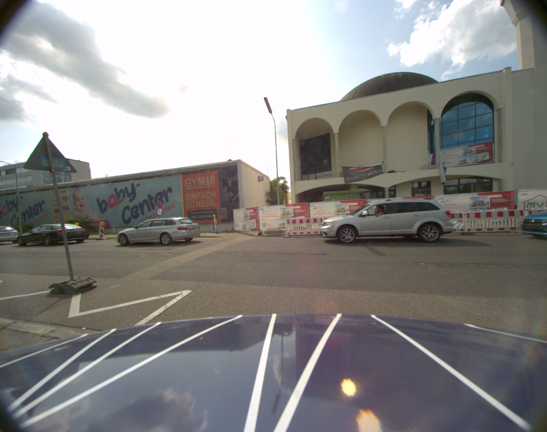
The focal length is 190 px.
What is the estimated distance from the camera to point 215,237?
14.2m

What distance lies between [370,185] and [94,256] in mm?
20148

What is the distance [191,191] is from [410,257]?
22.4 meters

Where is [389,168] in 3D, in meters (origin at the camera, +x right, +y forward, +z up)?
(11.49, 19.16, 4.95)

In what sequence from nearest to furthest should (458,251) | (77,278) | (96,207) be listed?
(77,278)
(458,251)
(96,207)

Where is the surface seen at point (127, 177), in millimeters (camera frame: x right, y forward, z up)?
(-18978, 24744, 5219)

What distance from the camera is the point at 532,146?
50.6 ft

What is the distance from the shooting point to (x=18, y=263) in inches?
314

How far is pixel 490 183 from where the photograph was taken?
16425 millimetres

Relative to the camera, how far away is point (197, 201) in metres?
22.7

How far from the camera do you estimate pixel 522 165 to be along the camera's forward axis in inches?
617

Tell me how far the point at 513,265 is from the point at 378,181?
14523 millimetres

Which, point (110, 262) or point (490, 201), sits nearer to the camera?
point (110, 262)

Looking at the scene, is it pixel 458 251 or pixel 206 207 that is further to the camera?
pixel 206 207

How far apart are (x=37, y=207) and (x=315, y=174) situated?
4213 cm

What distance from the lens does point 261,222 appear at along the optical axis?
43.9ft

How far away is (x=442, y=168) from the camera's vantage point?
16.5 metres

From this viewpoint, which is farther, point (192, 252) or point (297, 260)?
point (192, 252)

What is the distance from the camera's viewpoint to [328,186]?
62.4ft

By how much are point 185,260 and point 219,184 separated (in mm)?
16258

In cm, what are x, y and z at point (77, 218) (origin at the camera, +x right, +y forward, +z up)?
(-2837, 2760, -10)

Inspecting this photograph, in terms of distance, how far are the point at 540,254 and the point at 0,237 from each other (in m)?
30.1

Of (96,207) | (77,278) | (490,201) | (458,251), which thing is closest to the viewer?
(77,278)
